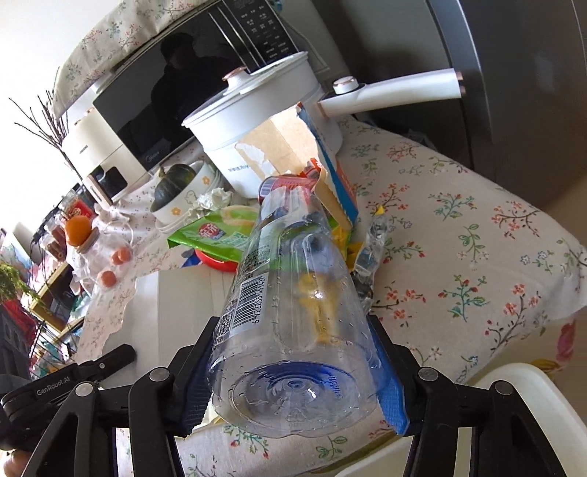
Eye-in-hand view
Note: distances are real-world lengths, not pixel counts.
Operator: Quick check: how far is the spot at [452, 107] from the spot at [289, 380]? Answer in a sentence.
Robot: Taking depth into account, the spot at [452, 107] and the spot at [289, 380] are 498mm apart.
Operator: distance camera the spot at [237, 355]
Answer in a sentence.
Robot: From where the picture was taken, the spot at [237, 355] is about 75mm away.
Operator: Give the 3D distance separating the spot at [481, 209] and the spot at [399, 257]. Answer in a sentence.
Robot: Between the spot at [481, 209] and the spot at [399, 257], the distance is 109mm.
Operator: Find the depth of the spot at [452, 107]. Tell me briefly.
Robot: From the lens, the spot at [452, 107] is about 355mm away.
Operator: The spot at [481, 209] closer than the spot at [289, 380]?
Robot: No
